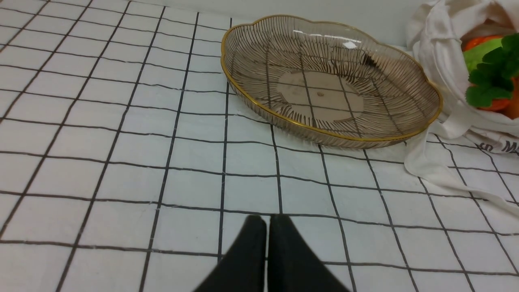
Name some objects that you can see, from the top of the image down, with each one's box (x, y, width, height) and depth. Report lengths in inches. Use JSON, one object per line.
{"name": "white fabric bag", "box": [405, 0, 114, 217], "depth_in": 16.2}
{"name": "brown glass bowl", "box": [221, 15, 221, 133], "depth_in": 17.8}
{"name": "green leafy vegetable", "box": [464, 33, 55, 74], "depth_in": 15.3}
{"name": "red tomato", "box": [463, 35, 40, 17], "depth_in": 18.1}
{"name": "red tomato", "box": [478, 99, 33, 13], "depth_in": 15.3}

